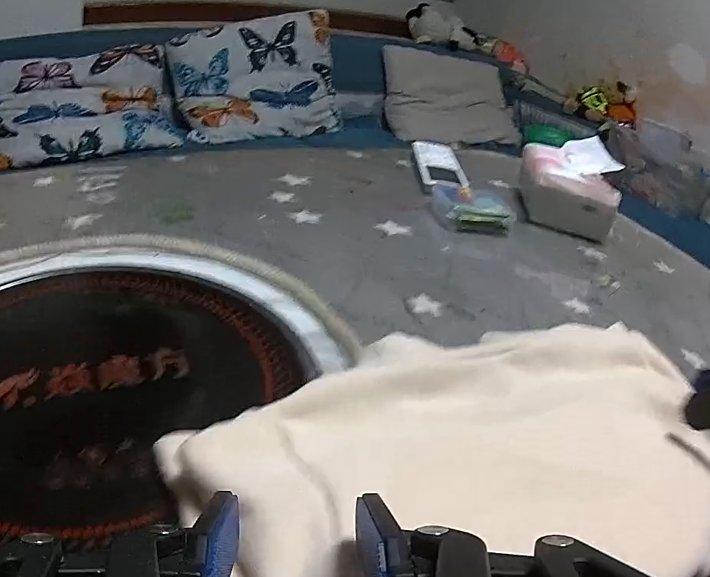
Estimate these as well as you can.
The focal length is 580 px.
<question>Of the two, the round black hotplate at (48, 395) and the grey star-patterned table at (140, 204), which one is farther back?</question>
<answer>grey star-patterned table</answer>
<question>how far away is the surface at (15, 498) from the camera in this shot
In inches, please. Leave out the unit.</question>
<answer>6.8</answer>
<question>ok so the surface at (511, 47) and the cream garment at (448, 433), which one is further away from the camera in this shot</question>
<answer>surface at (511, 47)</answer>
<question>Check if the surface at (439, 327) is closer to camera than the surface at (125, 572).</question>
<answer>no</answer>
